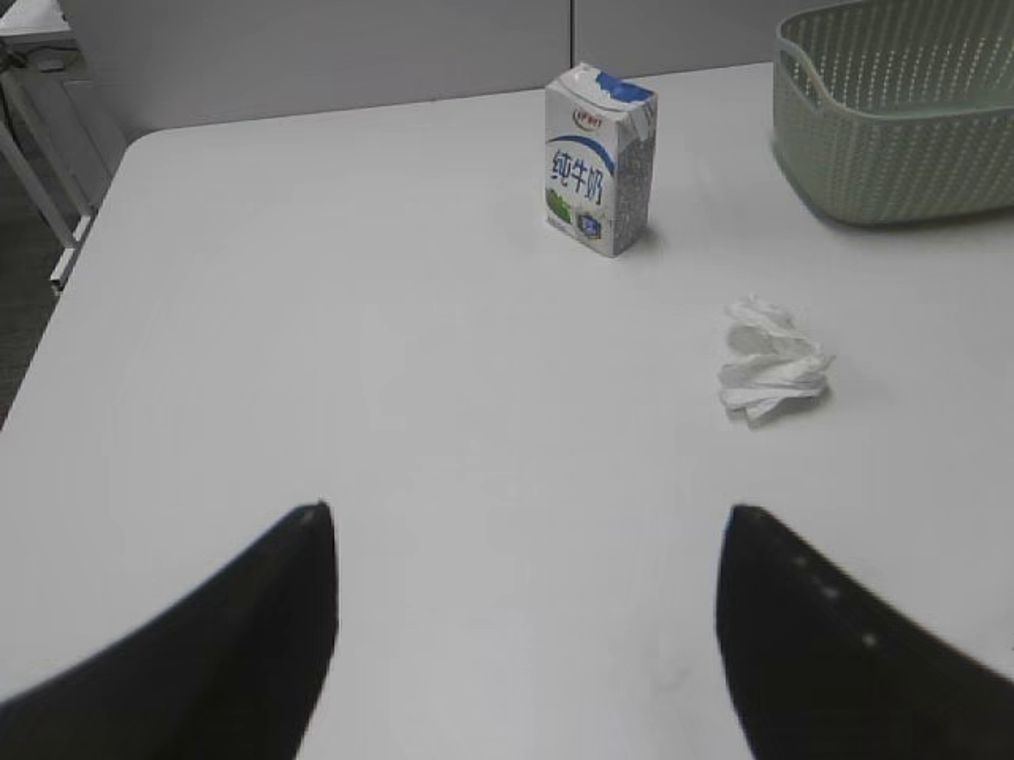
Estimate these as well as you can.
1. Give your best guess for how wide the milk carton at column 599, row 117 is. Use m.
0.068 m
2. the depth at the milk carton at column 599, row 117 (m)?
0.450 m
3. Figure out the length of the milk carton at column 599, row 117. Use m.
0.111 m
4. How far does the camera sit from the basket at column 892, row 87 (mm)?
608 mm
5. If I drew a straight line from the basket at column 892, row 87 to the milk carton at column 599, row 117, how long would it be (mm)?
300 mm
